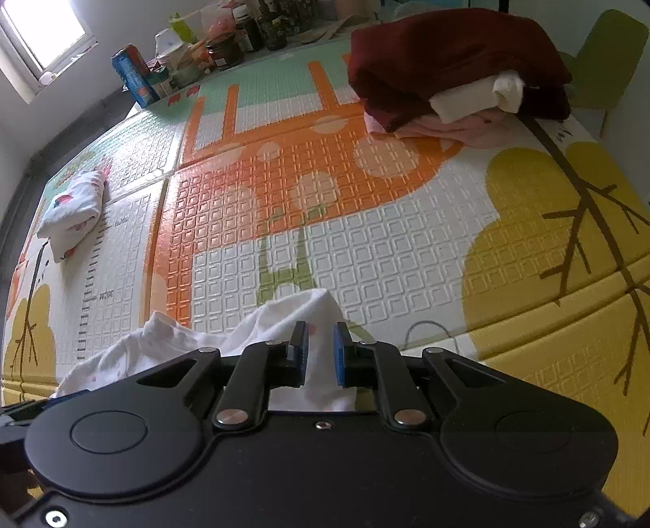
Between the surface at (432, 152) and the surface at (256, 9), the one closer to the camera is the surface at (432, 152).
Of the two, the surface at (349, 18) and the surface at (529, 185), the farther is the surface at (349, 18).
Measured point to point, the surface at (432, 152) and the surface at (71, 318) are 49.4 centimetres apart.
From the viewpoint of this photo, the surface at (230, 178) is 33.7 centimetres away.
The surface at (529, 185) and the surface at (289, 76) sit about 41.4 centimetres from each other.
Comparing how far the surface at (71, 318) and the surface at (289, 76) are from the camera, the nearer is the surface at (71, 318).
